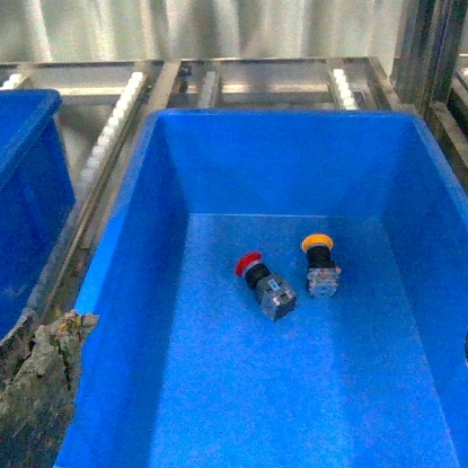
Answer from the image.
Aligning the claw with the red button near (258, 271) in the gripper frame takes 1.8 centimeters to the right and 24.7 centimeters down.
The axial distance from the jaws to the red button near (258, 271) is 36.9 centimeters.
